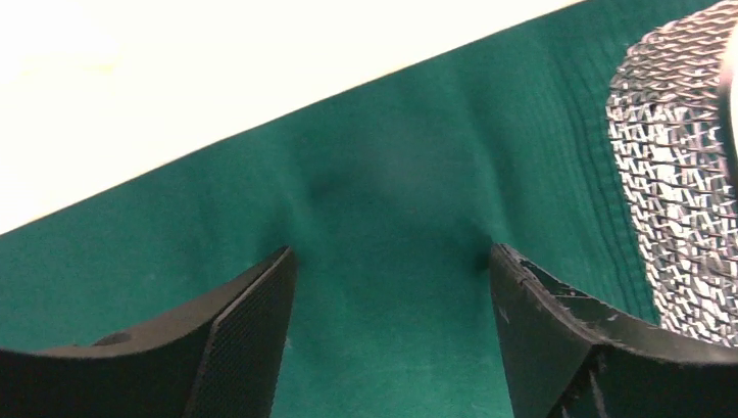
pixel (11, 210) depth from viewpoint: 16 centimetres
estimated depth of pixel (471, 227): 15 centimetres
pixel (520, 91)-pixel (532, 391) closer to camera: pixel (532, 391)
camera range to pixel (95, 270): 16 centimetres
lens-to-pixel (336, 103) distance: 15 centimetres
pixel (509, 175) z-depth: 15 centimetres
